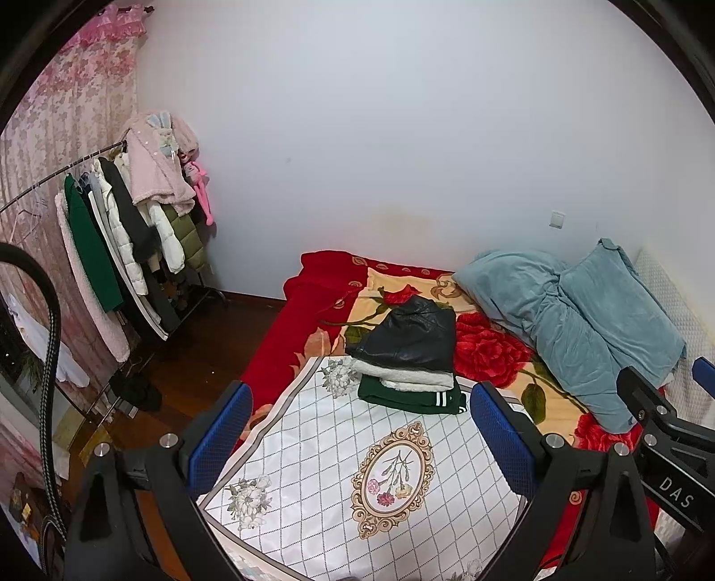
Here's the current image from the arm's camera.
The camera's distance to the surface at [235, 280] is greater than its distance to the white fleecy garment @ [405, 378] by 106.3 cm.
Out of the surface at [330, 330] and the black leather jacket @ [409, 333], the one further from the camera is the surface at [330, 330].
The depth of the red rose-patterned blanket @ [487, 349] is 99.2 cm.
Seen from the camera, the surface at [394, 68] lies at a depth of 86.0 cm.
